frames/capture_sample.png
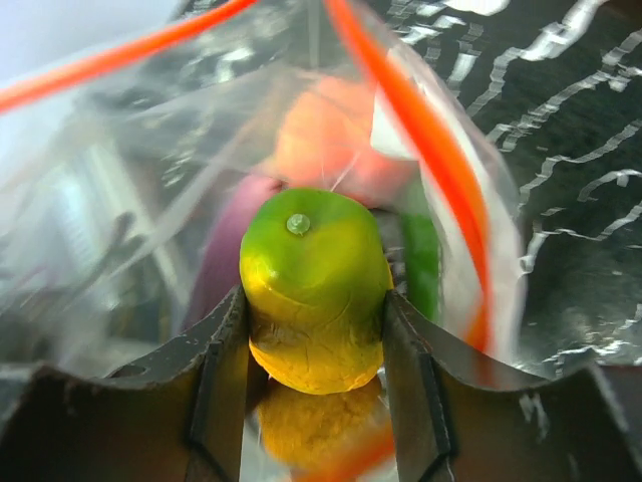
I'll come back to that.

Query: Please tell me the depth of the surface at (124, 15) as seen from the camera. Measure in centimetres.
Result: About 42.2cm.
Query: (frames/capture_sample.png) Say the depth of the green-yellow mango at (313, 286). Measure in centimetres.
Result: About 11.8cm.
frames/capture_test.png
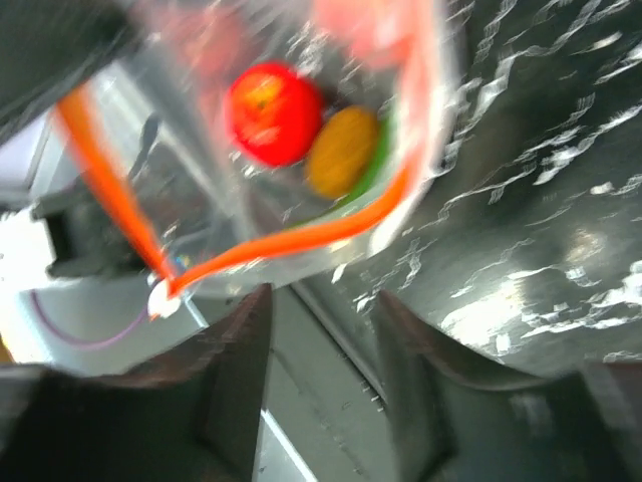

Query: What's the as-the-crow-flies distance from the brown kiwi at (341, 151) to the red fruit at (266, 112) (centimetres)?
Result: About 6.5cm.
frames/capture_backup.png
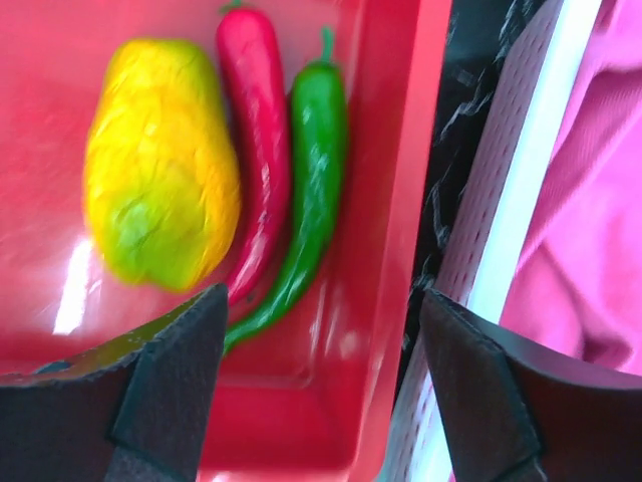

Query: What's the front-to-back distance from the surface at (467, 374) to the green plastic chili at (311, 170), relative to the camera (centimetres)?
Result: About 9.6cm.
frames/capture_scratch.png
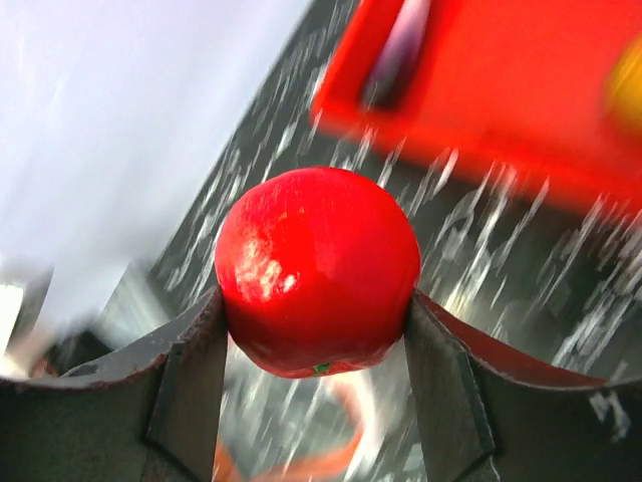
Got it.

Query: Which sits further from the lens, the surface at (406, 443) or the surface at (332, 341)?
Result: The surface at (406, 443).
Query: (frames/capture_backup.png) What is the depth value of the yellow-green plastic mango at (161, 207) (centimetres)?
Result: About 14.8cm.
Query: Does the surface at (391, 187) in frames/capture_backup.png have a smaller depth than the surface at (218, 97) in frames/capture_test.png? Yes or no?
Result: Yes.
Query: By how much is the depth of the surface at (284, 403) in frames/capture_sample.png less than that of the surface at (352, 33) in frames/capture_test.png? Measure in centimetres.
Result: 14.2cm.
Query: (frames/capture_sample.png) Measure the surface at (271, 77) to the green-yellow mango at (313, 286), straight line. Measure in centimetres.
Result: About 25.2cm.
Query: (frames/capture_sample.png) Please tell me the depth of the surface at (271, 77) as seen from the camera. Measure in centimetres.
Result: About 31.8cm.
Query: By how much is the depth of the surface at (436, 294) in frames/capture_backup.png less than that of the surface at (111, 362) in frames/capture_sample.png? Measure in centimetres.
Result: 17.4cm.
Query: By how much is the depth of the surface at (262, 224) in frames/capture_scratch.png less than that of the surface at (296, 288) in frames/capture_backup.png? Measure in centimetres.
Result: 8.7cm.
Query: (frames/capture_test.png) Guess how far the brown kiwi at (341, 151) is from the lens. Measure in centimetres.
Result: About 28.7cm.
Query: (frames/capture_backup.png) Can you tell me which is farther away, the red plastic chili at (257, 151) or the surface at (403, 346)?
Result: The surface at (403, 346).
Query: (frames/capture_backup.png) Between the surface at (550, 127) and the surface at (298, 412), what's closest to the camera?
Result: The surface at (550, 127).
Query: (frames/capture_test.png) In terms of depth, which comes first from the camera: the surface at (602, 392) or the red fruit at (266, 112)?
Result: The surface at (602, 392).
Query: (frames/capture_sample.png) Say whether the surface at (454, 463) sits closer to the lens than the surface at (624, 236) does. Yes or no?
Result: Yes.
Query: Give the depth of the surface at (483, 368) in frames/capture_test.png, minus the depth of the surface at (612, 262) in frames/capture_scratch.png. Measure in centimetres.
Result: -23.6cm.
